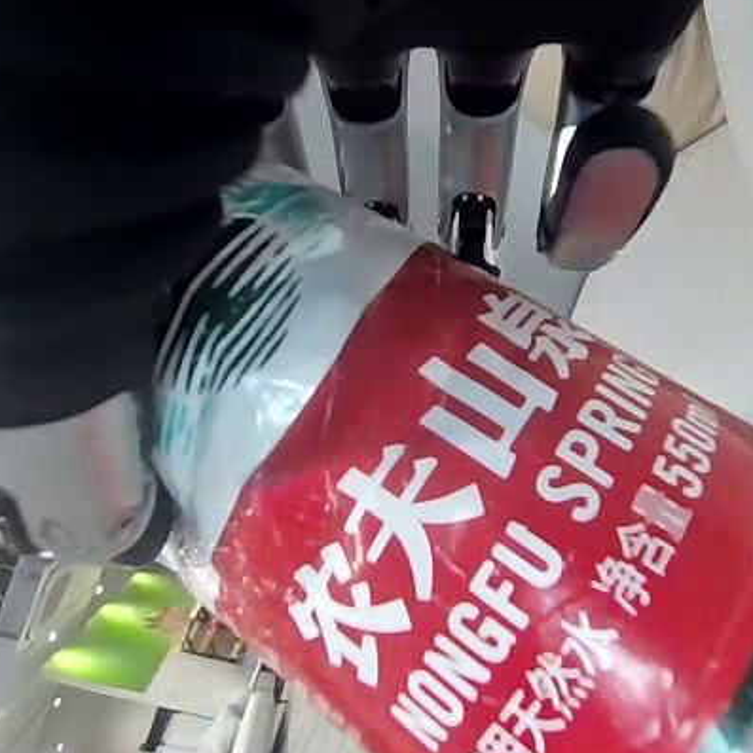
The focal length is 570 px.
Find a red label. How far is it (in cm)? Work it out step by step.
Pixel: (514, 550)
Opposite edges: (285, 435), (736, 693)
Span in pixels = sqrt((736 - 285)**2 + (693 - 435)**2) = 520 px
Real span ~ 5.7 cm
Depth = focal length * real span / span in pixels = 570 * 5.7 / 520 = 6.2 cm
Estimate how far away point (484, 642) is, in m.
0.064
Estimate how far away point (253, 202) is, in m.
0.085
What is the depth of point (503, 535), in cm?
6.5
